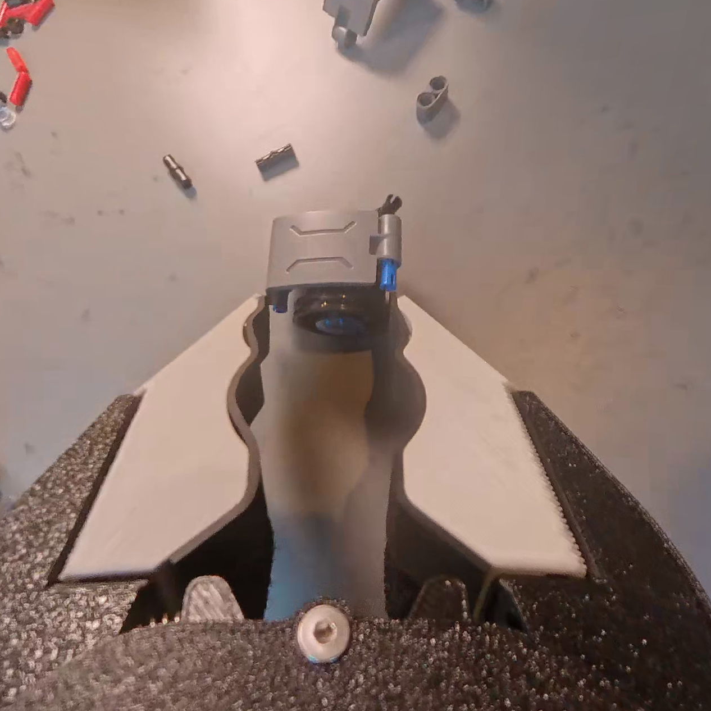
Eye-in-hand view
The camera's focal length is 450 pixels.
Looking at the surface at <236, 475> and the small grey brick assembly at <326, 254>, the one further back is the small grey brick assembly at <326, 254>.
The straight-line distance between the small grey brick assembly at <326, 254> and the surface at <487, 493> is 8.3 cm.
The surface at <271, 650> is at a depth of 5.1 cm.
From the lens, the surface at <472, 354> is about 10.8 cm away.
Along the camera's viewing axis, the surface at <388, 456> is 14.8 cm out.
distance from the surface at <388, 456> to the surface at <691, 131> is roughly 15.3 cm
